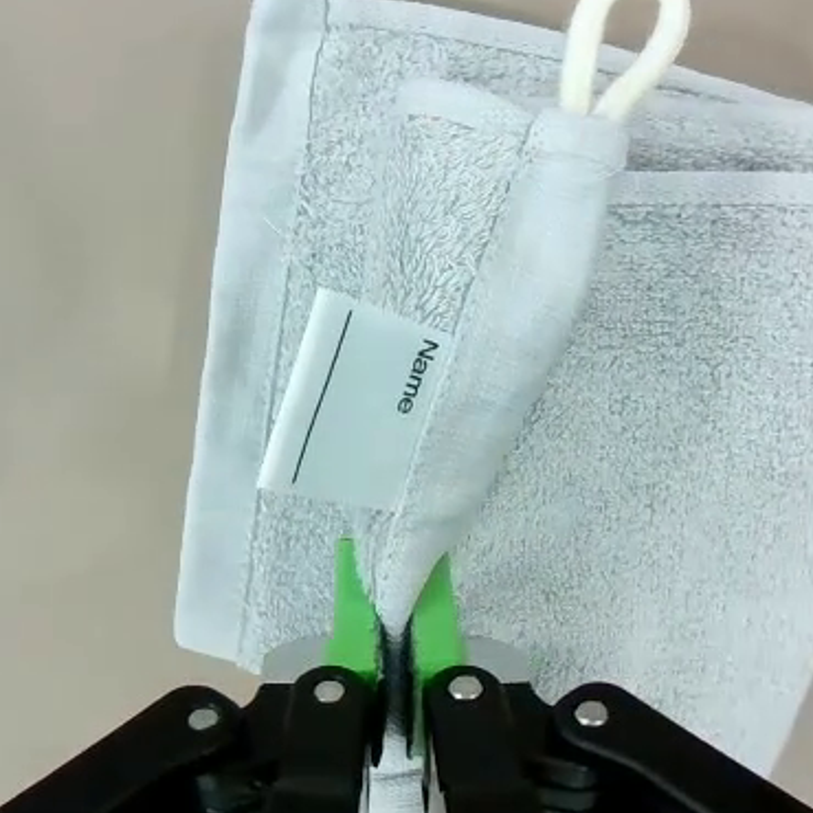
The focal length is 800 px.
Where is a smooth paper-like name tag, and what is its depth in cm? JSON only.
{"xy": [365, 374], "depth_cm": 13.5}
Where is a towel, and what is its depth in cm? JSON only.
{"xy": [640, 477], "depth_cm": 17.5}
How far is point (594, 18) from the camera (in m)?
0.142
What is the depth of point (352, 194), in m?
0.177
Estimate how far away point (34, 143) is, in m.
0.205
